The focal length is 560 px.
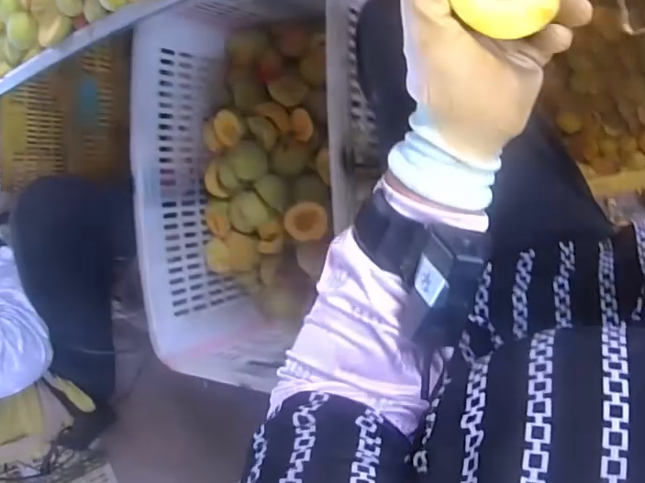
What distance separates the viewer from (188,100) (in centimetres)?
88.6

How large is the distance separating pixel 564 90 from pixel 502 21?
43.7 centimetres

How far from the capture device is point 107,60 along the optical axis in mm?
1060

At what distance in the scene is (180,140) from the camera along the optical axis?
0.864m

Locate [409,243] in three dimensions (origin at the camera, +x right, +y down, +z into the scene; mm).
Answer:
(48, 1, 308)

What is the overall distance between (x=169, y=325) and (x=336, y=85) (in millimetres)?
458

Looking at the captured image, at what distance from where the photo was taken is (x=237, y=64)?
0.880 m

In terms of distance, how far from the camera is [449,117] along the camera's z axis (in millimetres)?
278

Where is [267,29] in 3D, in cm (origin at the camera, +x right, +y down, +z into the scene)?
(-10.3, -33.6, 87.6)

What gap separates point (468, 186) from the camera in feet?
1.039

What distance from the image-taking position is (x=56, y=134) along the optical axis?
1261 mm

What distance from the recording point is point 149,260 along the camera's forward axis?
32.47 inches

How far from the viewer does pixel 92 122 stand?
1025mm

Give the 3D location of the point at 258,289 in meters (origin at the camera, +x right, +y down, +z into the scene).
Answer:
(-0.112, 0.081, 0.958)
